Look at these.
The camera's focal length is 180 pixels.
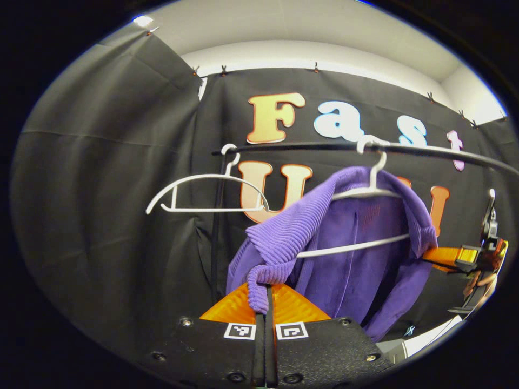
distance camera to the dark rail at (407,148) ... 170 mm
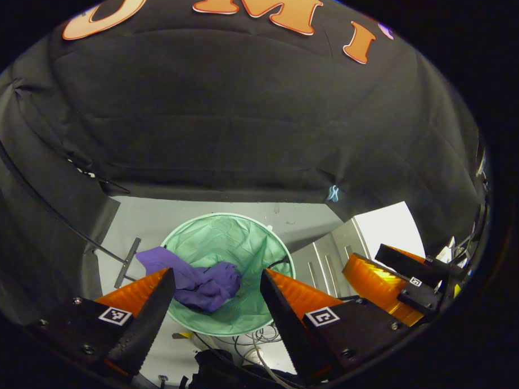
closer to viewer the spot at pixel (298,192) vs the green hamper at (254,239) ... The green hamper at (254,239)
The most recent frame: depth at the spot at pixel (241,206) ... 1067 mm
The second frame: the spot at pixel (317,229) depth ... 1188 mm
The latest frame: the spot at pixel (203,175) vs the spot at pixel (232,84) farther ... The spot at pixel (203,175)
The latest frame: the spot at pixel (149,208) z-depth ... 821 mm
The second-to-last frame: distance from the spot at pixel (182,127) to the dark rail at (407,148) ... 880 mm
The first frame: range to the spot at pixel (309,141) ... 670 mm
